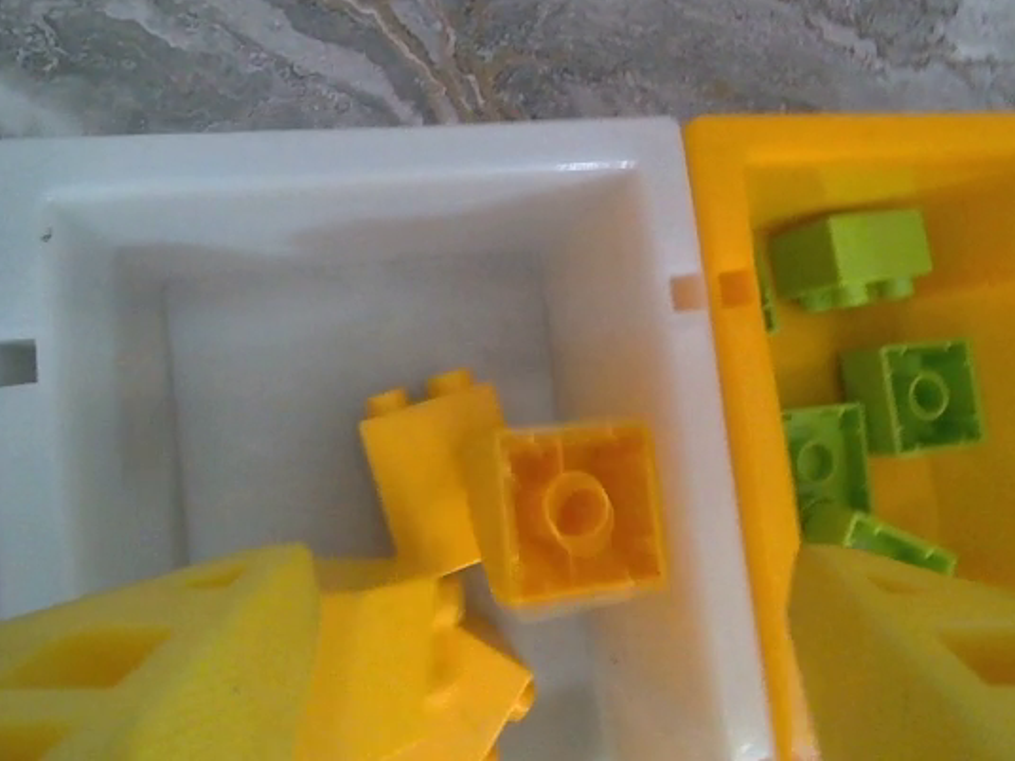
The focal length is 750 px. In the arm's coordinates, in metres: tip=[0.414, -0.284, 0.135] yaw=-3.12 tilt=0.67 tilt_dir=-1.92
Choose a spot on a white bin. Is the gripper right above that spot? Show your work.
White bin: pixel (307, 167)
Where the gripper would land: (469, 530)
Offset right in the picture ≈ -0.034 m
Offset up in the picture ≈ 0.064 m
Picture right, in the arm's axes = (cos(yaw), sin(yaw)) = (cos(-3.12), sin(-3.12)) = (-1.000, -0.022)
Picture up, in the arm's axes = (-sin(yaw), cos(yaw)) = (0.022, -1.000)
Move = offset right · picture right + offset up · picture up = -0.034 · (-1.000, -0.022) + 0.064 · (0.022, -1.000) = (0.035, -0.063) m
Goal = tip + move = (0.414, -0.284) + (0.035, -0.063) = (0.449, -0.347) m
Distance to move = √(0.035² + (-0.063)²) = 0.072 m
Lined up (within 0.02 m)? 0.072 ≥ 0.02, so no
